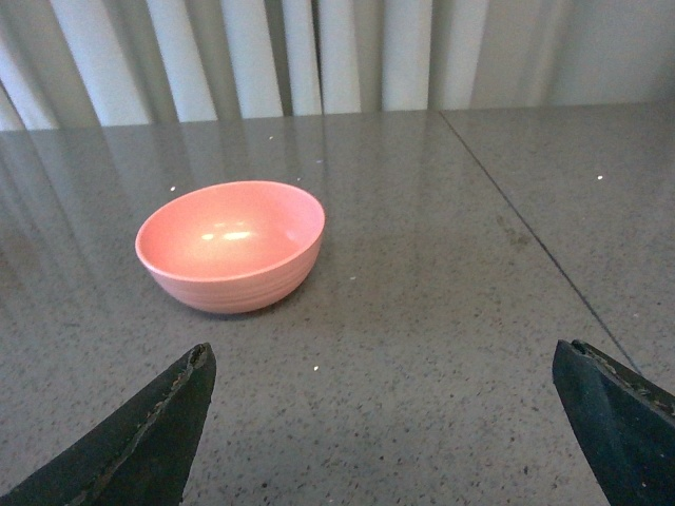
The point at (21, 344) nearer to the lens than the point at (362, 59)?
Yes
What's the camera's distance to the point at (641, 421), in cm? Digits only.
7.3
Find a bowl. Give the pixel, then the depth in cm. Write "absent" for anything that's not in the picture.
(231, 244), 36.7 centimeters
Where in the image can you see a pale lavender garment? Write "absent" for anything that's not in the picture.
absent
